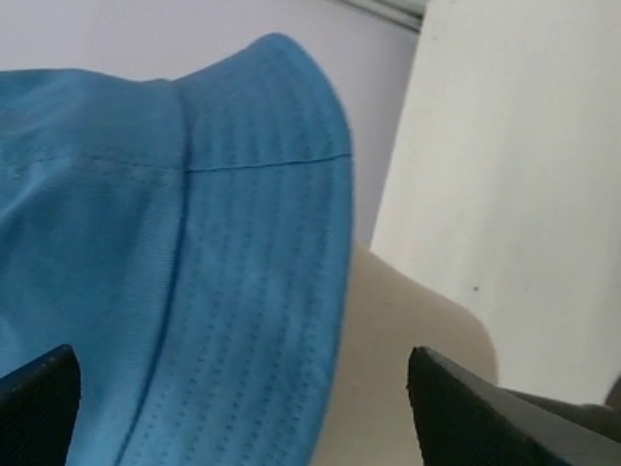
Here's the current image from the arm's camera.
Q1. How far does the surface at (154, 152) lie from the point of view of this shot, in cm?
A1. approx. 19cm

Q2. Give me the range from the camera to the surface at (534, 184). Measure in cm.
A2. approx. 61cm

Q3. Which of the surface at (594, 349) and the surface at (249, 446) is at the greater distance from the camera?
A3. the surface at (594, 349)

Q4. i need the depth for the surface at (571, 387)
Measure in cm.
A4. approx. 49cm

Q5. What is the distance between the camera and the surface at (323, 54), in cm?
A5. approx. 94cm

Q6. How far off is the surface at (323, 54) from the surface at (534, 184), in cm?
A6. approx. 45cm

